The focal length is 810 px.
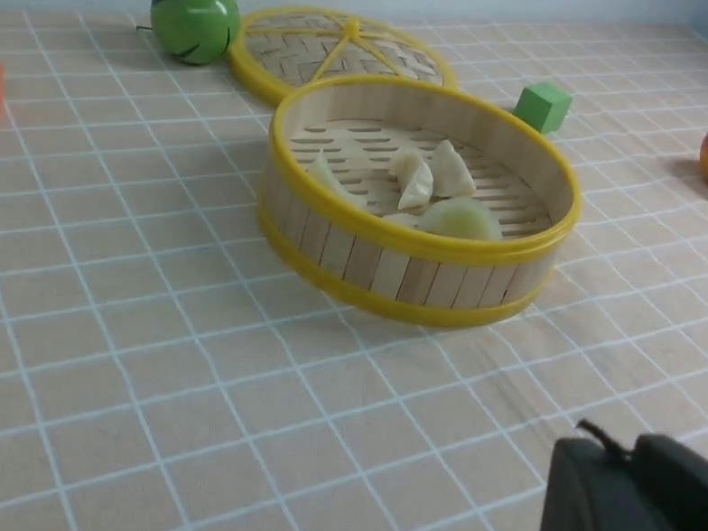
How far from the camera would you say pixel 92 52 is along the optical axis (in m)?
0.71

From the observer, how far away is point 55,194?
1.767 ft

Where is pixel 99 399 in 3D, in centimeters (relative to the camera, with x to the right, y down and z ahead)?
(-13.2, 7.0, 41.5)

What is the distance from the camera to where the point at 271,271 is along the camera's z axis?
0.54m

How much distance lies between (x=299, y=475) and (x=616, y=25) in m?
0.94

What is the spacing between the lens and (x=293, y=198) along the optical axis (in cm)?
51.9

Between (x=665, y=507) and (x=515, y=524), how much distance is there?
35.1 cm

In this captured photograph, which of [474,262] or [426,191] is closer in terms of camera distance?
[474,262]

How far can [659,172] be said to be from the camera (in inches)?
32.36

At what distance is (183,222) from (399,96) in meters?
0.20

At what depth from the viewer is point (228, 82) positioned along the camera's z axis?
2.397 feet

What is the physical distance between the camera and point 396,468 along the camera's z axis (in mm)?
436

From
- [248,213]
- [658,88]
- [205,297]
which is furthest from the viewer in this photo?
[658,88]

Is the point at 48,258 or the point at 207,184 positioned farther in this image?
the point at 207,184

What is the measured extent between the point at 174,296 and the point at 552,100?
17.30 inches

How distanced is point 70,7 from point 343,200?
15.20 inches

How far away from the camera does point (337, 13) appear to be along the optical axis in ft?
2.88

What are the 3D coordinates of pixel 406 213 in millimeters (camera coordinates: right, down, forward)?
(37, -37, 579)

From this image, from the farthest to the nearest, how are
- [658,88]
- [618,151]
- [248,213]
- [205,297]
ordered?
[658,88], [618,151], [248,213], [205,297]

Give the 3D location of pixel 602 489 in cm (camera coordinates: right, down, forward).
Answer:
(3.0, 2.7, 10.0)

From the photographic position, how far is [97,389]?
0.42 m

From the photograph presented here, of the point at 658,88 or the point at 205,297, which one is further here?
the point at 658,88

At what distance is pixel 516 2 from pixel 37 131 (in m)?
0.65
